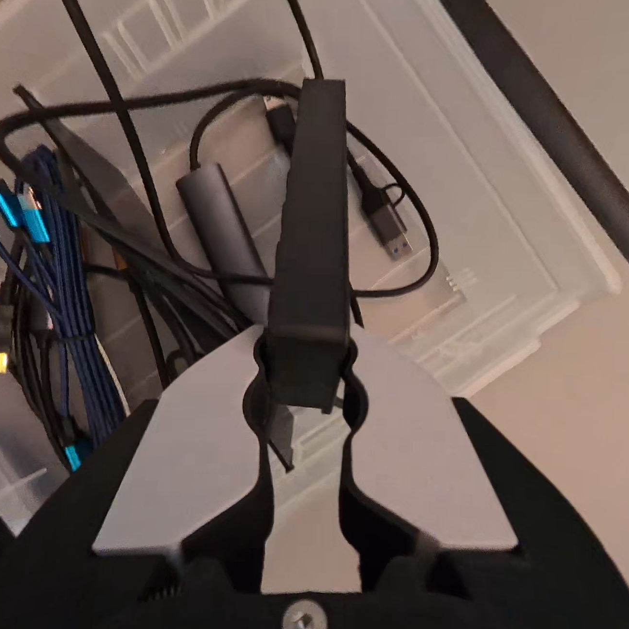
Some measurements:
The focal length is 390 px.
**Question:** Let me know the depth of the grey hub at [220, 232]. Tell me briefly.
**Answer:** Roughly 231 mm from the viewpoint.

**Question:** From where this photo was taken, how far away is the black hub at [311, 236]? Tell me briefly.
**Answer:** Somewhere near 126 mm.

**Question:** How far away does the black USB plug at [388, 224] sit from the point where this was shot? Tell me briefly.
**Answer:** Around 236 mm.

